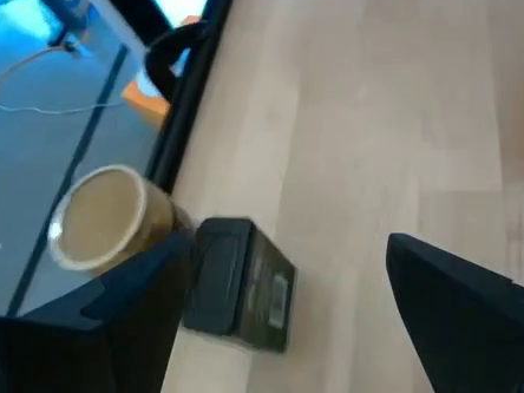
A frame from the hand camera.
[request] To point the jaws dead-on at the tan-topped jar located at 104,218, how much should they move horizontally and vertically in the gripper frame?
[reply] left: 0.080 m, down: 0.025 m
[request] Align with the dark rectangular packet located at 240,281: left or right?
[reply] left
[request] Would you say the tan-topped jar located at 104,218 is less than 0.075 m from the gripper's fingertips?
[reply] no
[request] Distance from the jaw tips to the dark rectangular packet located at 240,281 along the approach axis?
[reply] 0.056 m
